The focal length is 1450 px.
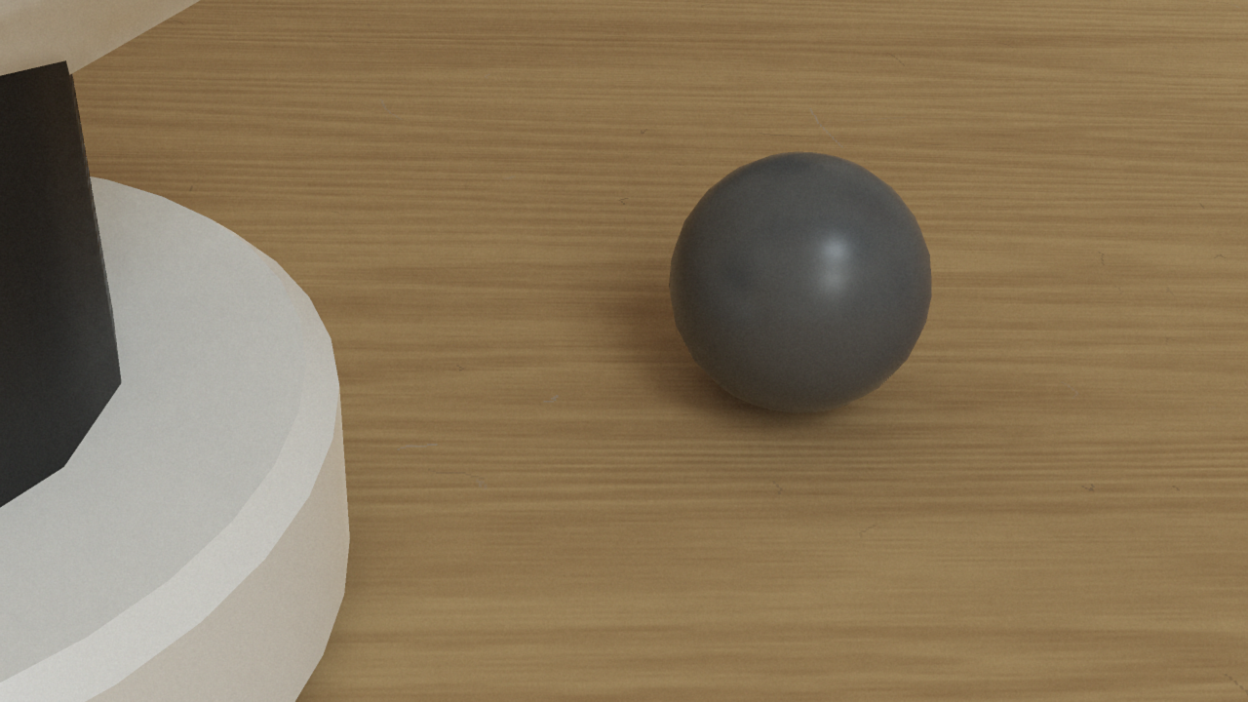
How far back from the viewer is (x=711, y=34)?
38.1cm

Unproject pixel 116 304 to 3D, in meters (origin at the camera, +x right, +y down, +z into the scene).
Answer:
(-0.069, -0.006, 0.198)

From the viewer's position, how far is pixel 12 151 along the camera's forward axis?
149mm

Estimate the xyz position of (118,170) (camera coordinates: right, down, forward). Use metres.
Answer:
(-0.105, -0.038, 0.302)

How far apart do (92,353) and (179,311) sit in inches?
0.97

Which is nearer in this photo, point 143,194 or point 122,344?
point 122,344

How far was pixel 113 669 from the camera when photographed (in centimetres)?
14.8

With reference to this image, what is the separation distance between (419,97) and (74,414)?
182 mm

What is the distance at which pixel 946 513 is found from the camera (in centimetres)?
22.6

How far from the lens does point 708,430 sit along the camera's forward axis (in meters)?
0.24

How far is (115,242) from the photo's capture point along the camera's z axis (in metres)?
0.21

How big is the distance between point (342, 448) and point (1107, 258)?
0.17m

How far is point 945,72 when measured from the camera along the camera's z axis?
369mm

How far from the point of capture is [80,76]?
0.34m

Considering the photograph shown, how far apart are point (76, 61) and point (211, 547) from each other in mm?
56

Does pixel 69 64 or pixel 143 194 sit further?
pixel 143 194

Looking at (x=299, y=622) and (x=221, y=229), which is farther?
(x=221, y=229)
